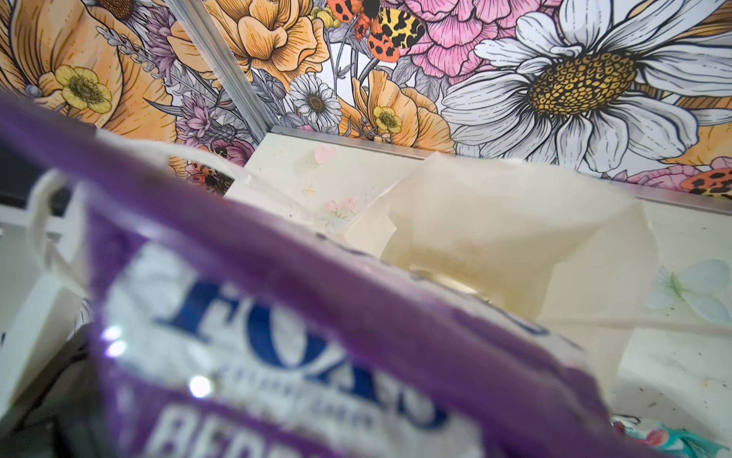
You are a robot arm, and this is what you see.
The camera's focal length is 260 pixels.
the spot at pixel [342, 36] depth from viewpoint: 409 millimeters
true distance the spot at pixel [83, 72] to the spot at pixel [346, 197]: 440 millimeters
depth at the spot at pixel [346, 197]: 503 millimeters
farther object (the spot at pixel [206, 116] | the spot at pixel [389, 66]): The spot at pixel [206, 116]
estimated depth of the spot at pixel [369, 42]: 399 millimeters
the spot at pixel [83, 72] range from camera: 389 millimeters
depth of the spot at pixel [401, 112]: 482 millimeters
